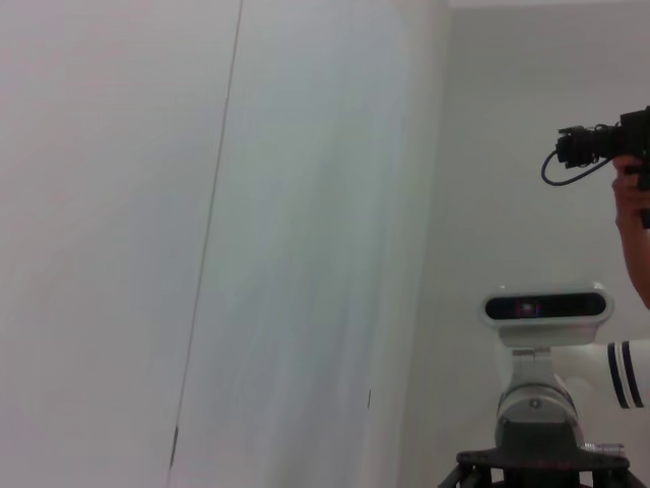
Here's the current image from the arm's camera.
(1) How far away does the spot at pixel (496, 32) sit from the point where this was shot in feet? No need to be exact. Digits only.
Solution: 6
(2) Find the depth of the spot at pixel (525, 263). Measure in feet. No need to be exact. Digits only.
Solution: 5
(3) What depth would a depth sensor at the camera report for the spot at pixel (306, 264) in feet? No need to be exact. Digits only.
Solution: 3
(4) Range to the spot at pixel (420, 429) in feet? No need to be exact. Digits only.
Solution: 5
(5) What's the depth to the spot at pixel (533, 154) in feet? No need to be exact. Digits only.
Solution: 6
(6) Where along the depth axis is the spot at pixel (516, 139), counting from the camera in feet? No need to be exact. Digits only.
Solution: 6
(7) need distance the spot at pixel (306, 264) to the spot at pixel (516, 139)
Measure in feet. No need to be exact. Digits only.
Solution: 3
